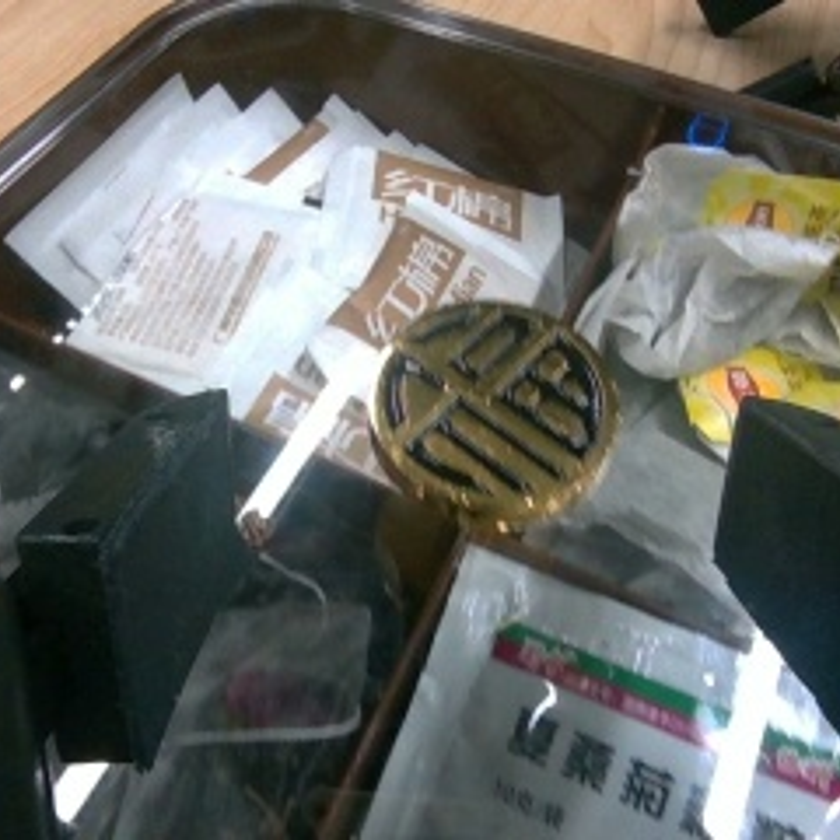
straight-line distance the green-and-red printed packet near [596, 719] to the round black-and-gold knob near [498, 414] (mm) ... 54
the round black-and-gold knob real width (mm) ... 32
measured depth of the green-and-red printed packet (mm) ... 116
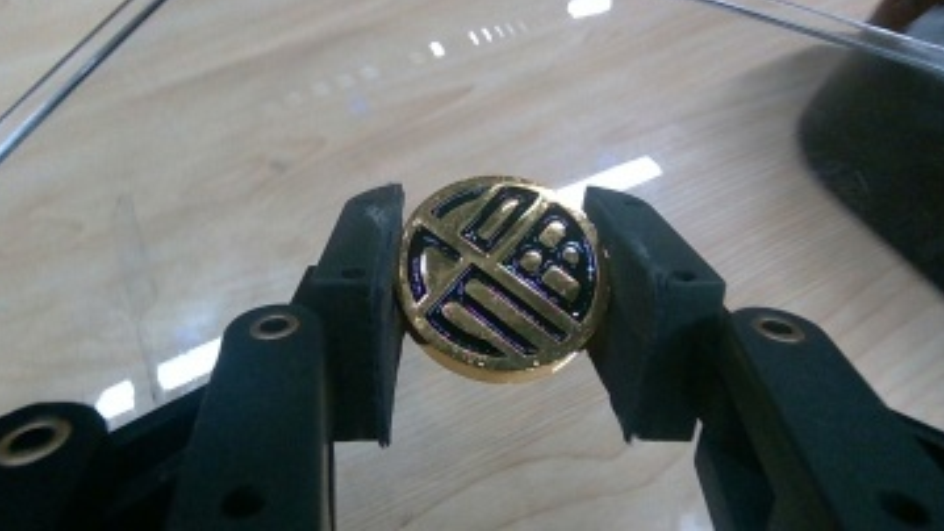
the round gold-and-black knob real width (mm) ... 32
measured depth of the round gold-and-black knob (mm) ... 87
